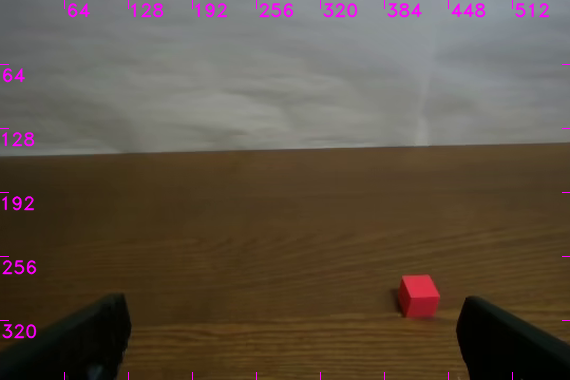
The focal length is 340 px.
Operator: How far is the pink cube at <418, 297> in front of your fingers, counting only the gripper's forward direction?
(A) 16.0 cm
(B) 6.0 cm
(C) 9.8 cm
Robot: (A)
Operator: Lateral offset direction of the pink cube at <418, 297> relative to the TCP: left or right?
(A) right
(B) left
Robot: (A)
